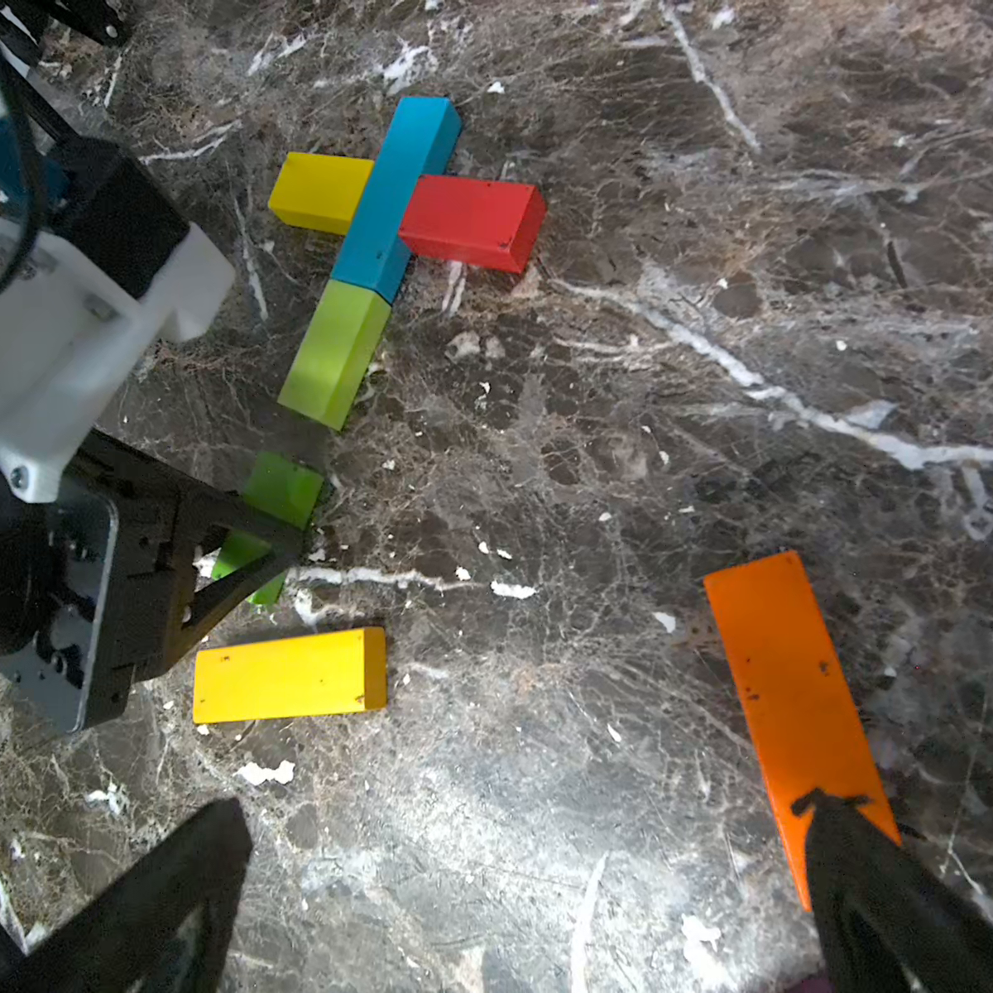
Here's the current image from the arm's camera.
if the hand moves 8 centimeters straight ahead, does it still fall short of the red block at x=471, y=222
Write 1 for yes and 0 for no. 1
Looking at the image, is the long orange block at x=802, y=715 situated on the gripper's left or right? Right.
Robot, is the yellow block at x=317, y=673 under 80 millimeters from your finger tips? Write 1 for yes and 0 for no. 0
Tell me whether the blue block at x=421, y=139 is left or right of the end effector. Left.
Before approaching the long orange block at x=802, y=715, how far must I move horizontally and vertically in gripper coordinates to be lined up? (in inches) 3.2 inches to the right, 1.3 inches down.
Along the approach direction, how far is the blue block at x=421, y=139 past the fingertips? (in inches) 9.4 inches.
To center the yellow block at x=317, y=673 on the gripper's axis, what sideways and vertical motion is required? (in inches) 3.2 inches to the left, 2.6 inches down.
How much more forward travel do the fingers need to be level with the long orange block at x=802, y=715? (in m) 0.057 meters.
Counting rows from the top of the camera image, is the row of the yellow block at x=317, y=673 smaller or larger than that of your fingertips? Smaller.
